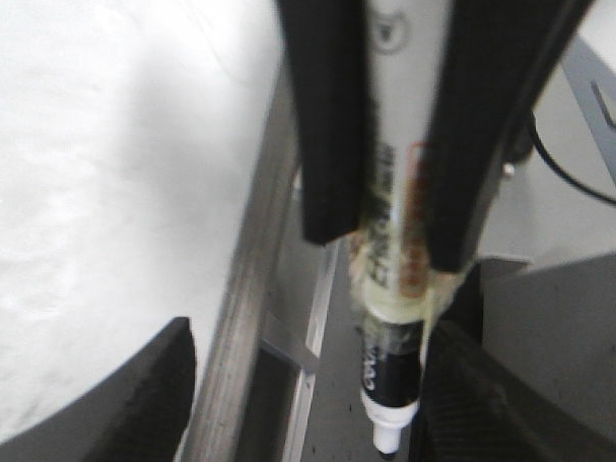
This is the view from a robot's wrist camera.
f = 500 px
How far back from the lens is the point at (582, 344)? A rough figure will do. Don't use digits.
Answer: fifty-five centimetres
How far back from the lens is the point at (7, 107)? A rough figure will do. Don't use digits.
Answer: seventeen centimetres
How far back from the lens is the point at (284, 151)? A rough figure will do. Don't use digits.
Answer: twenty-three centimetres
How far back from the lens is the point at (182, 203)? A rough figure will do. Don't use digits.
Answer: twenty centimetres
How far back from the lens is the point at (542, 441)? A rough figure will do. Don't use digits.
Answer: seven centimetres
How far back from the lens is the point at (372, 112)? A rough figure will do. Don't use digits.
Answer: eight centimetres
